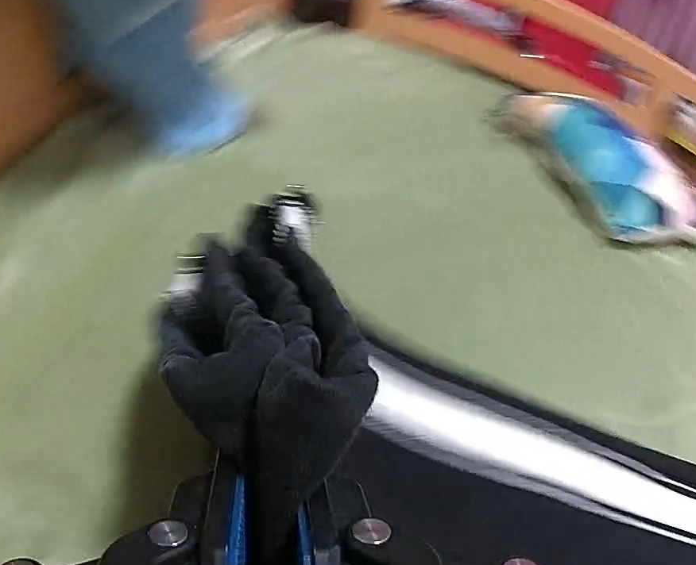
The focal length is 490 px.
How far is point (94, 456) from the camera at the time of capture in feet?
0.683

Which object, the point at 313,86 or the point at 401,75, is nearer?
the point at 313,86

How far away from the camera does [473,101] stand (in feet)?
2.730

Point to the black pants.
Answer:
(265, 390)

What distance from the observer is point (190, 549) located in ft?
0.225

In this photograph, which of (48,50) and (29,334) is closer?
(29,334)

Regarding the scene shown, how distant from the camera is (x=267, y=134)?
53.6 centimetres

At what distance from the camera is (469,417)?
26.7 centimetres

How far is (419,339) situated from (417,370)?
0.191ft

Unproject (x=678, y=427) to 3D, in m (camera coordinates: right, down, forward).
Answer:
(0.300, 0.118, 0.348)

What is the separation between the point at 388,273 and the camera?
0.391 metres

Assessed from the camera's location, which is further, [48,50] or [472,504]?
[48,50]

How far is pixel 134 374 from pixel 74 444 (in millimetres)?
57

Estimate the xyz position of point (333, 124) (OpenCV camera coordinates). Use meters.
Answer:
(-0.014, -0.202, 0.604)

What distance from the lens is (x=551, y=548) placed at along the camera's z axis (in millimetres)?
209

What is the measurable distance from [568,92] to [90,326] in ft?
3.364

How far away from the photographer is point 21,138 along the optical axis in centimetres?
38.0

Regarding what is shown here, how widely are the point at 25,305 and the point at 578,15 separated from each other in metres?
1.059
